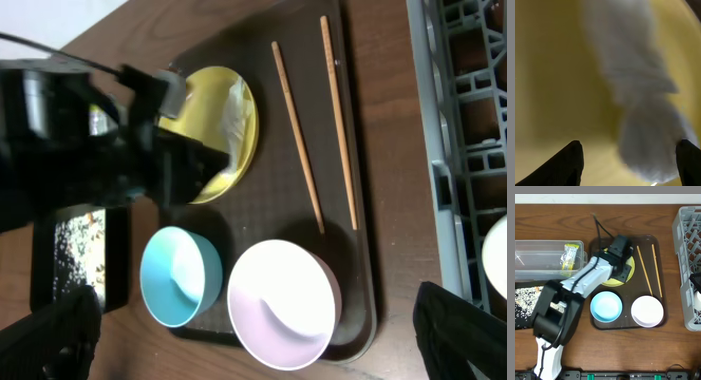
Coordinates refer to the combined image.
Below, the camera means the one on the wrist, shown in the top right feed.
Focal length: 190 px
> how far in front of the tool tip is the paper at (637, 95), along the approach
2.7cm.
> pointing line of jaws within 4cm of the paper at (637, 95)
Yes.
